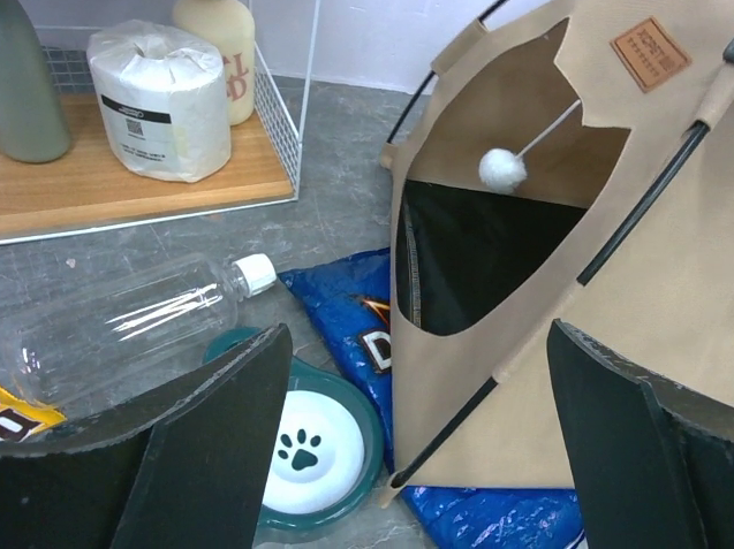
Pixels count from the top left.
If this photo were flipped top-to-bottom, which side of the white pom-pom near 501,164 would the tent near 697,227 be on: right or left?
right
From which side of the photo should a sideways-moving cover start so that the white pom-pom near 501,164 stays visible longer than the tent near 697,227, right or left?
right
With a depth crop keeping only points closer than some threshold, which of the white pom-pom near 501,164 or the tent near 697,227 could be kept while the other is removed?
the tent
First claim: the white pom-pom near 501,164 is nearer the camera than the tent near 697,227. Second claim: the tent near 697,227 is nearer the camera than the white pom-pom near 501,164. Which is true, the second claim or the first claim?
the second claim
